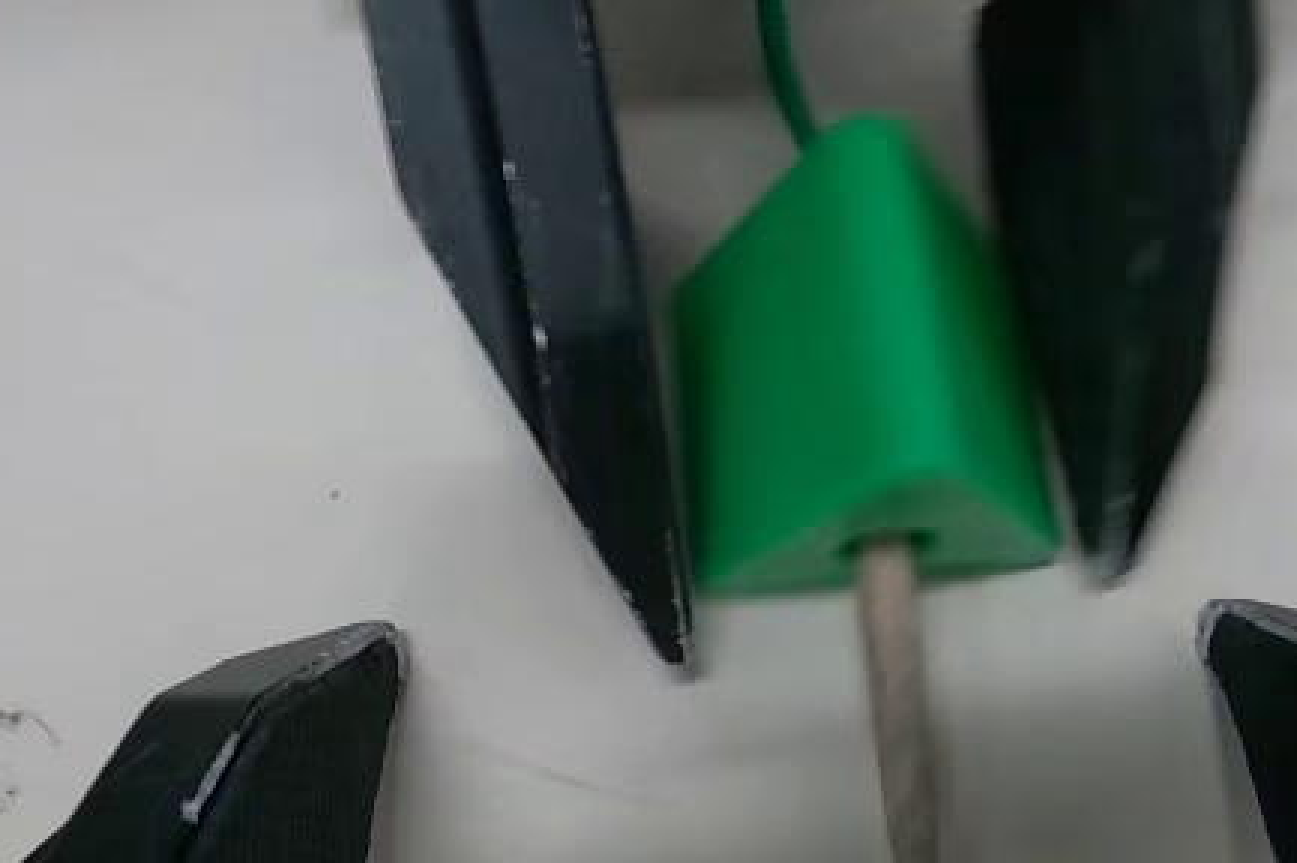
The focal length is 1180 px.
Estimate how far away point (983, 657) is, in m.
0.10
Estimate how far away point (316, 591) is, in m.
0.11
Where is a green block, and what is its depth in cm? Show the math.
Position in the image: (858, 388)
Edges: (837, 126), (875, 535)
Span in the image = sqrt((875 - 837)^2 + (535 - 126)^2) = 411 px
Physical span: about 3.0 cm
Depth = focal length * physical span / span in the image = 1180 * 3.0 / 411 = 8.6 cm
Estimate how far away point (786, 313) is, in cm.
8.8
